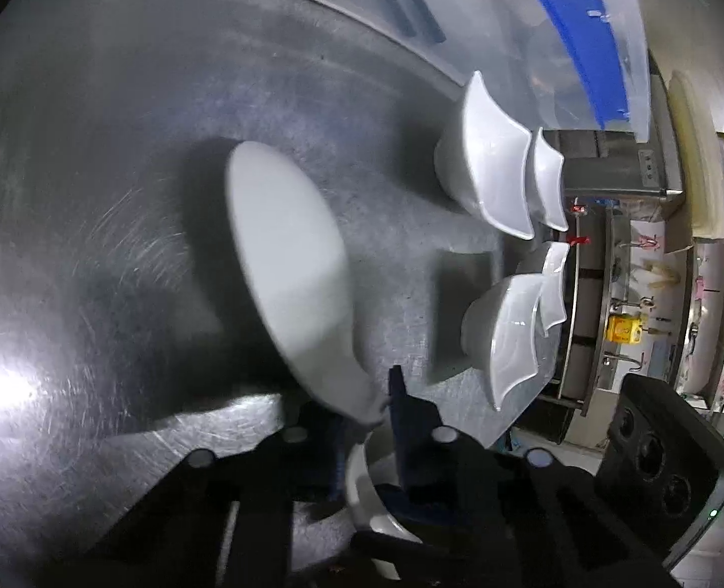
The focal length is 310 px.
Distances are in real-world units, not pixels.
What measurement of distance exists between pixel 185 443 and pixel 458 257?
193mm

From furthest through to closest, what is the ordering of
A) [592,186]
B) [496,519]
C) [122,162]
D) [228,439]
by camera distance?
[592,186] > [228,439] > [122,162] > [496,519]

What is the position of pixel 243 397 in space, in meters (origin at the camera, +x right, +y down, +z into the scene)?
(-0.047, 0.040, 0.111)

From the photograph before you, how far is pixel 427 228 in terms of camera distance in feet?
0.59

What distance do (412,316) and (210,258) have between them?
0.12 m

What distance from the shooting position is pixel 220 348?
10.4cm

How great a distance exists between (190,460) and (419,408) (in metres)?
0.07

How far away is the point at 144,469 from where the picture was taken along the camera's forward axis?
3.19 inches

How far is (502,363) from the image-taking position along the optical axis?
200 millimetres

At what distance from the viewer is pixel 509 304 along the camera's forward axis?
0.628 ft

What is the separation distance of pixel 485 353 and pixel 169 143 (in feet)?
0.65

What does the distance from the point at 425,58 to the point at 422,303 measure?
0.565 ft

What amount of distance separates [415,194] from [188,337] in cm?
13.9

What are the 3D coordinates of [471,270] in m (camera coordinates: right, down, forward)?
(0.080, -0.017, 0.219)

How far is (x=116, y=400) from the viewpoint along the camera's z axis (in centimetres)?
7.7

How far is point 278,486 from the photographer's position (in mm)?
61

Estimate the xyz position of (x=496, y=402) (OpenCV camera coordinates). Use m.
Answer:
(0.090, 0.072, 0.185)

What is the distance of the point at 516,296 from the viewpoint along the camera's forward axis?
7.72 inches

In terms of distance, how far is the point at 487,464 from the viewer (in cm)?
6.7

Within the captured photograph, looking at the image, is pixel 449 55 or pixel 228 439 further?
pixel 449 55

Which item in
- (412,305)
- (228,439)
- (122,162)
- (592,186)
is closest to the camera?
(122,162)

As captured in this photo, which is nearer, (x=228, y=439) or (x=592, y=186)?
(x=228, y=439)
